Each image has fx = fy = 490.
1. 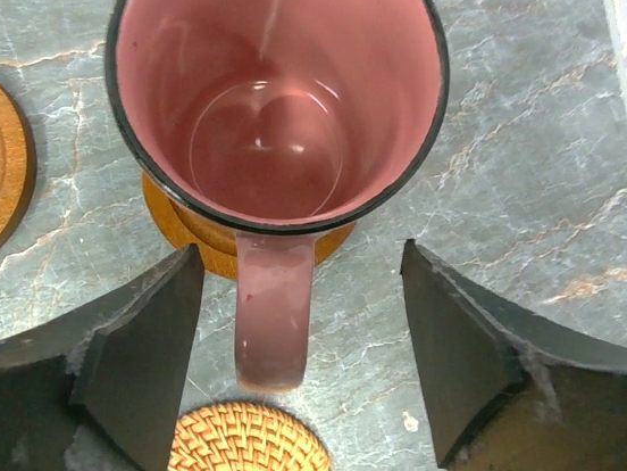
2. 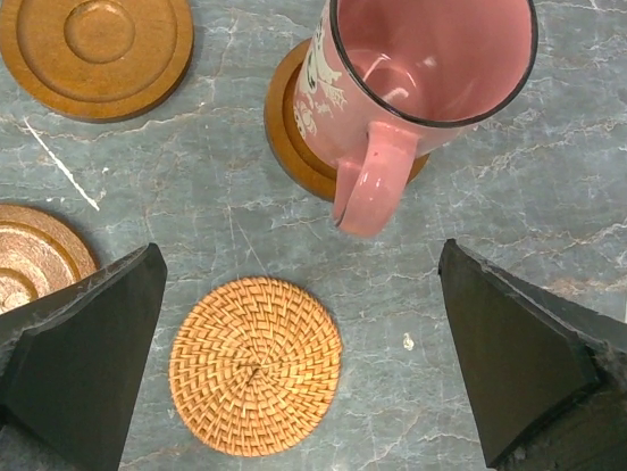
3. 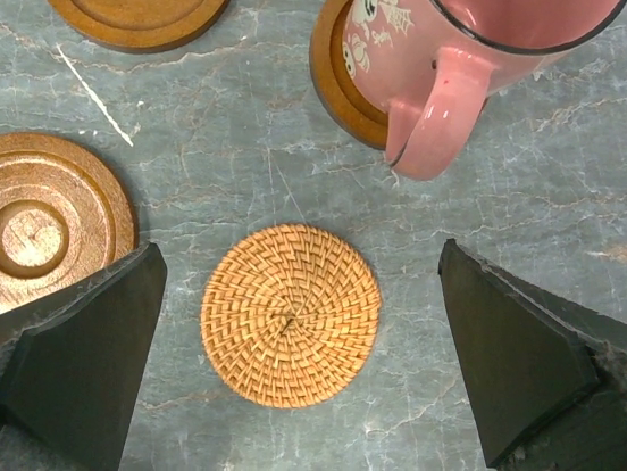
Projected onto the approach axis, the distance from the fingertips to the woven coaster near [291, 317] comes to 1.5 inches.
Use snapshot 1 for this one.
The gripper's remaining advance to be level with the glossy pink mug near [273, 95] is 4.1 inches.
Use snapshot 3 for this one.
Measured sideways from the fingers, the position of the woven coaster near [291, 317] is 0.3 inches left.
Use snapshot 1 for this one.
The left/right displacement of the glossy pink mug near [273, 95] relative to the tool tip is 0.5 inches left.
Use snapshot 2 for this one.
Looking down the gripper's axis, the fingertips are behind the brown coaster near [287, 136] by 5.3 inches.
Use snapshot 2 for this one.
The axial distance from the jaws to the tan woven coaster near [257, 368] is 0.8 inches.
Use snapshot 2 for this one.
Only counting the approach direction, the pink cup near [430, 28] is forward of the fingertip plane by 6.1 inches.
